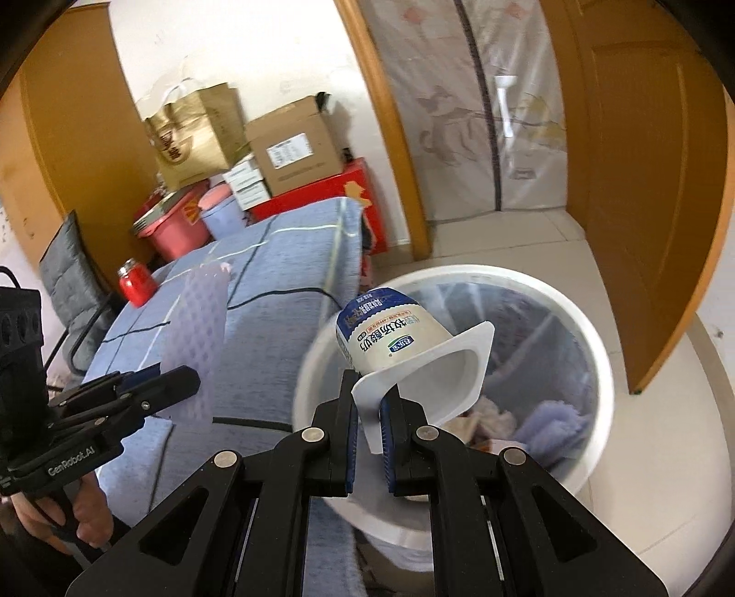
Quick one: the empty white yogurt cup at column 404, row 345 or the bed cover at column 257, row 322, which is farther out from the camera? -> The bed cover is deeper.
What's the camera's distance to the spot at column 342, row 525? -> Somewhere near 0.165m.
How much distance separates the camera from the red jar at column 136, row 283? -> Roughly 0.486m from the viewpoint.
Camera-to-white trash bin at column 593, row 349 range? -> Roughly 0.156m.
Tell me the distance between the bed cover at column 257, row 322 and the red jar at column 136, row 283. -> Roughly 0.452m.
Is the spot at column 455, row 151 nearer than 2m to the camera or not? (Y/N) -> Y
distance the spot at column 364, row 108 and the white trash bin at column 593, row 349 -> Roughly 0.939m.
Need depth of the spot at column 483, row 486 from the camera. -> The spot at column 483, row 486 sits about 0.064m away.
